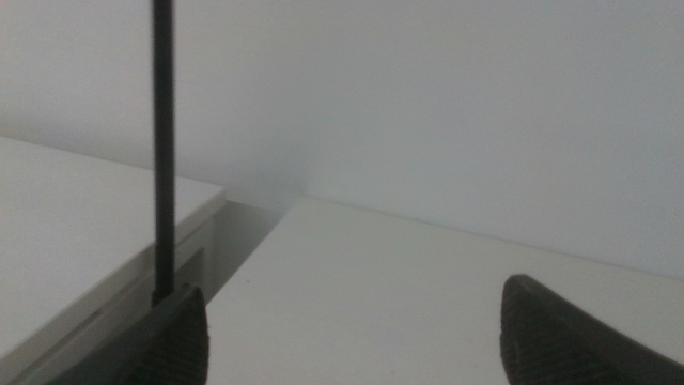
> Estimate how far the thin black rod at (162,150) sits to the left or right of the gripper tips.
Maybe 17.3 cm to the left.
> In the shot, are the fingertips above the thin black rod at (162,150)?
No.
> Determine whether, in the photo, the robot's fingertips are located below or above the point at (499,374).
In the photo, the robot's fingertips are above the point at (499,374).
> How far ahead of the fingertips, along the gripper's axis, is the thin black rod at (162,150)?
34.5 cm along the approach axis.
